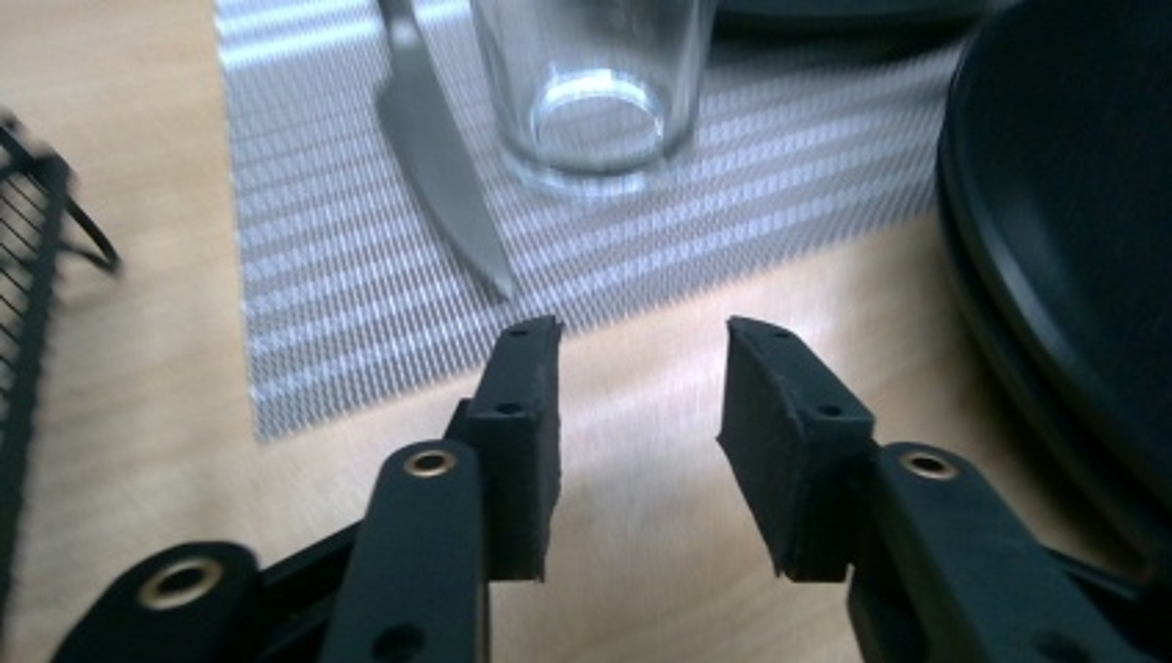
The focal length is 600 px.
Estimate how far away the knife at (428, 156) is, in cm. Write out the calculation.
Real size ≈ 1.9 cm
Opposite edges: (401, 167), (463, 143)
Size in the image = √((463 - 401)² + (167 - 143)²) = 66 px
Distance = focal length · real size / size in the image = 600 · 1.9 / 66 = 17.3 cm
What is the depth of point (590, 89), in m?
0.14
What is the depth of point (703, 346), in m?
0.14
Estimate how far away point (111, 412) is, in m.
0.13
